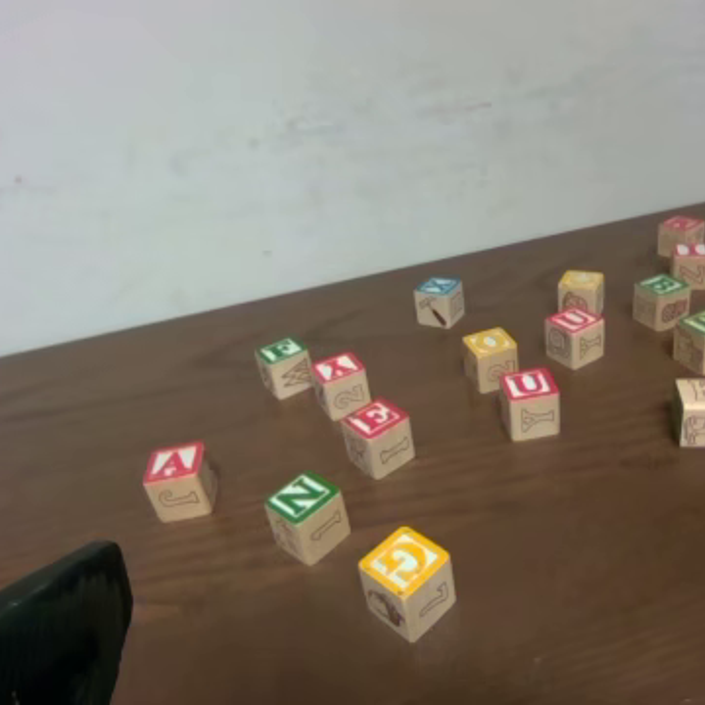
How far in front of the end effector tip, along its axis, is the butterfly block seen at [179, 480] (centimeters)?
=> 20.8
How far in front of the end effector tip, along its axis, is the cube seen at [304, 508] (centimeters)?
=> 17.6
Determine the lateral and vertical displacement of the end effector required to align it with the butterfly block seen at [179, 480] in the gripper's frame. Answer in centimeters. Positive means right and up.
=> (-13.8, -14.2)
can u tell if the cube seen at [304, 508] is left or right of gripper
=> left
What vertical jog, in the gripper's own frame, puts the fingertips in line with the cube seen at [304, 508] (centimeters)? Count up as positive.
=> -13.4
